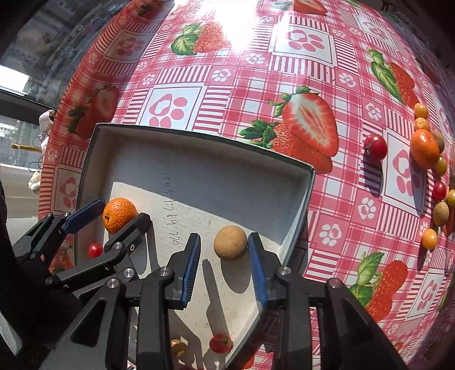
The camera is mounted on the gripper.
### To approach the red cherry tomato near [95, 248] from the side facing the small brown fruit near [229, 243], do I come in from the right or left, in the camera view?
right

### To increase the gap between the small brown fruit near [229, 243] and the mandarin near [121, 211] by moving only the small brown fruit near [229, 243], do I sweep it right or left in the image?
right

